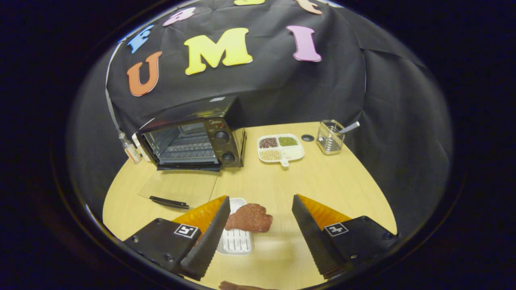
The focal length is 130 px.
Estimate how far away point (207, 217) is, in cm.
9.1
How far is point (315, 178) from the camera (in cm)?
33.9
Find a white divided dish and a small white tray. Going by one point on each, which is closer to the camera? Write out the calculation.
White divided dish: at (296, 152), depth ≈ 42.9 cm
Small white tray: at (236, 241), depth ≈ 18.4 cm
Comparison: 18.4 < 42.9
Closer: small white tray
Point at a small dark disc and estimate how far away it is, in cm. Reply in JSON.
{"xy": [307, 137], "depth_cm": 50.7}
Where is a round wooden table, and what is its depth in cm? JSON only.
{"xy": [330, 181], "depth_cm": 32.2}
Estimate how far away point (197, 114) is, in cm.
30.7
